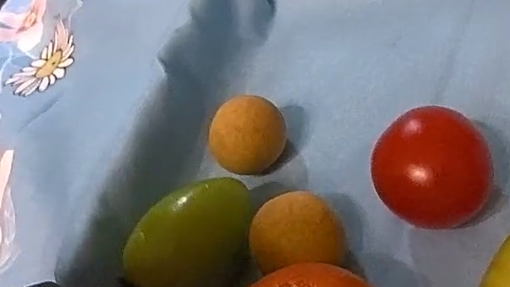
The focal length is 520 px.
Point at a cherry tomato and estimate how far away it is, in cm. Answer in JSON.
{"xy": [430, 161], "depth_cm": 12.1}
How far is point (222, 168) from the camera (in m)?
0.185
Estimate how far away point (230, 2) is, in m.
0.207
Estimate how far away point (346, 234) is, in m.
0.149
